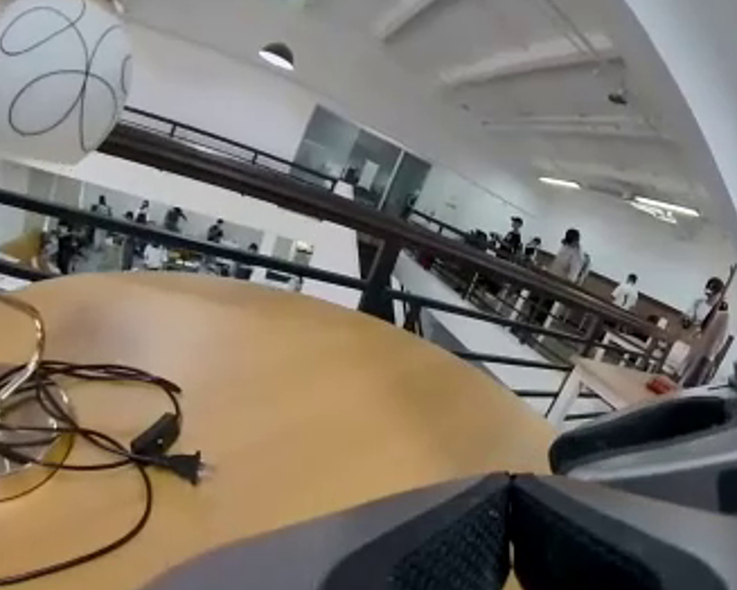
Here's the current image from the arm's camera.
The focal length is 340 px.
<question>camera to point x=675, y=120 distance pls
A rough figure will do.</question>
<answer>50 inches.</answer>
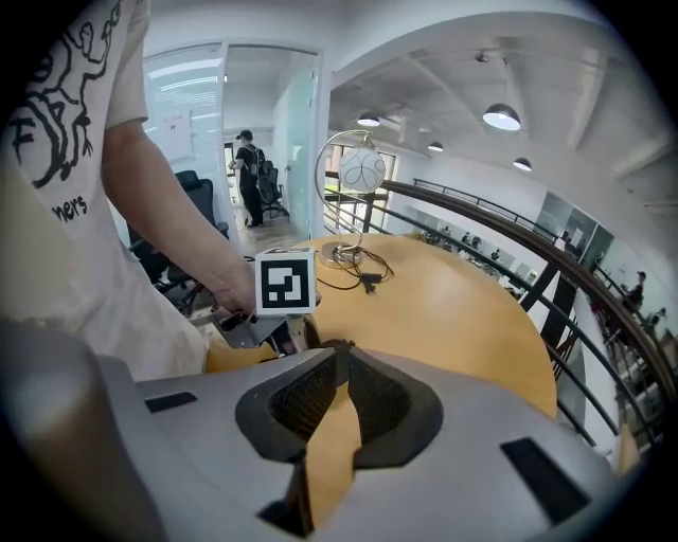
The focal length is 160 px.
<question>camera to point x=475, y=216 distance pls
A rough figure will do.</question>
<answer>27 inches.</answer>
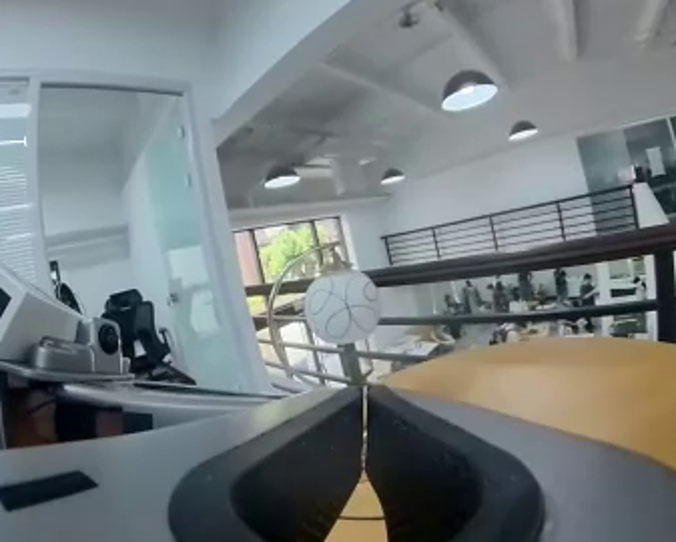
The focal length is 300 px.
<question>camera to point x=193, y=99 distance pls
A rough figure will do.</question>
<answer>67 inches.</answer>
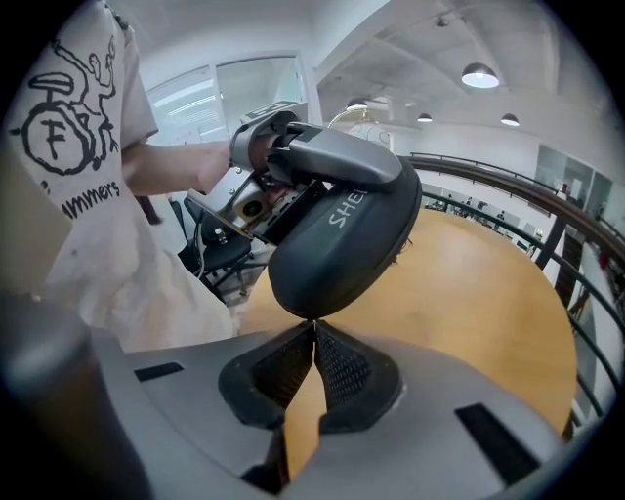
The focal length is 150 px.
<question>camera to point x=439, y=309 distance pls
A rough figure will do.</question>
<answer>10 inches.</answer>
